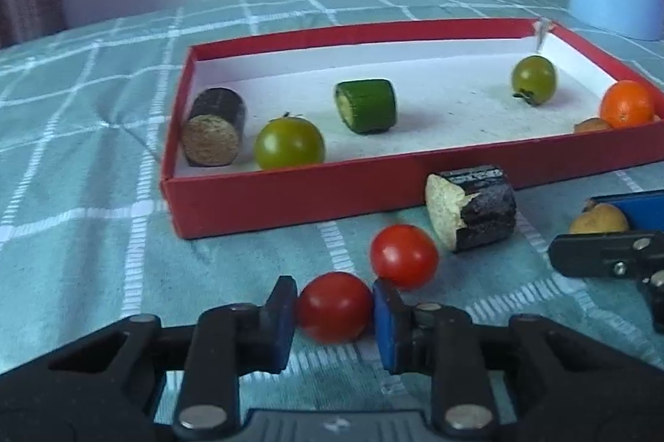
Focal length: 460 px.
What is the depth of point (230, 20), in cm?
48.2
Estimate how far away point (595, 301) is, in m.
0.161
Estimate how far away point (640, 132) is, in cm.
21.9
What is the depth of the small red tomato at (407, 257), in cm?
17.1
